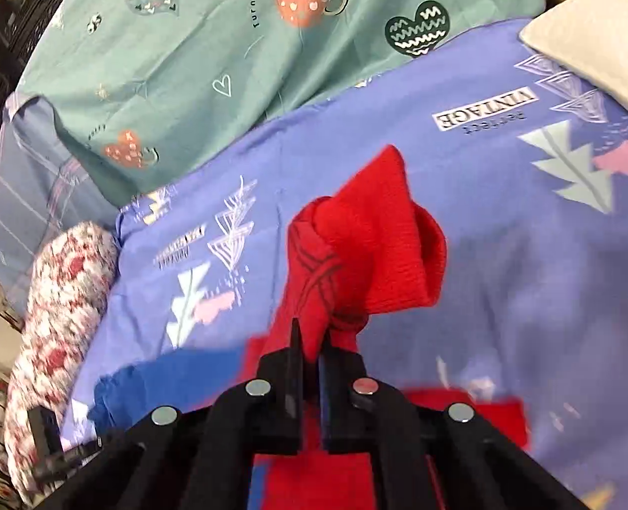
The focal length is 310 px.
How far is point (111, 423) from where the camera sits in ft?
1.27

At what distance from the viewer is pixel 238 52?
0.50 m

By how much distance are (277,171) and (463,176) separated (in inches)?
12.65

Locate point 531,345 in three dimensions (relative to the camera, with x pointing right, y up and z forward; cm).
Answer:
(17.2, -7.2, 19.1)

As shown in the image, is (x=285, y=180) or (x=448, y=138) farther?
(x=285, y=180)

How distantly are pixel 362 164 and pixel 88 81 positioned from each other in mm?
678

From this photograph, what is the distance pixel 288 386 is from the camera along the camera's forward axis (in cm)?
8.1

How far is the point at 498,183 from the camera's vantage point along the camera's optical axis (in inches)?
11.69

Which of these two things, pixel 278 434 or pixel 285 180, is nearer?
pixel 278 434

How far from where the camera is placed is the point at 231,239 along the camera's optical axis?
503 millimetres

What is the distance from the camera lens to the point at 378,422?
0.06 metres

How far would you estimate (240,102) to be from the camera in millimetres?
586

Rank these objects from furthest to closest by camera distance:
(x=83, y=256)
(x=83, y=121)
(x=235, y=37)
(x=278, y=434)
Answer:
(x=83, y=256) → (x=83, y=121) → (x=235, y=37) → (x=278, y=434)

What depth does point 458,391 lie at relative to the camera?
0.672ft

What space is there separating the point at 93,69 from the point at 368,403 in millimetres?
819

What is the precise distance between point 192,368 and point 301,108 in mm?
507

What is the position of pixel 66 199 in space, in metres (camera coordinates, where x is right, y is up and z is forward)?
(-0.821, 0.181, 0.761)
